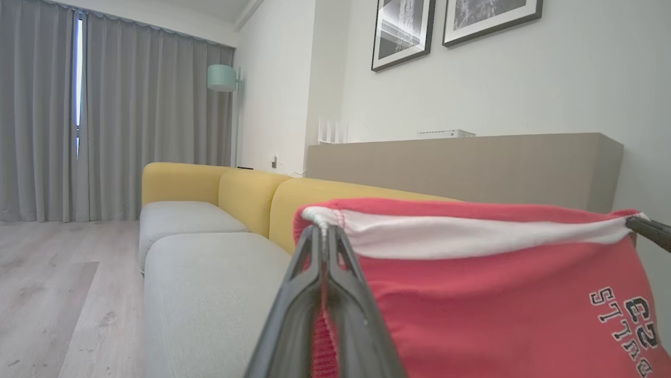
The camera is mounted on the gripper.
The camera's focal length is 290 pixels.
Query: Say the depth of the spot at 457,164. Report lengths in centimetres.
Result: 106.3 centimetres
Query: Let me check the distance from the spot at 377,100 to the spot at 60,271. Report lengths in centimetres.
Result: 214.8 centimetres
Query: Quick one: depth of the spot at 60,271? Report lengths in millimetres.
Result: 1554 millimetres
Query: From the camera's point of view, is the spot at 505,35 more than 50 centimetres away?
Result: Yes
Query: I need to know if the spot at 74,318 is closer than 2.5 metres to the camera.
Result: Yes
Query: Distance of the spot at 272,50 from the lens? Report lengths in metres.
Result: 2.498 metres
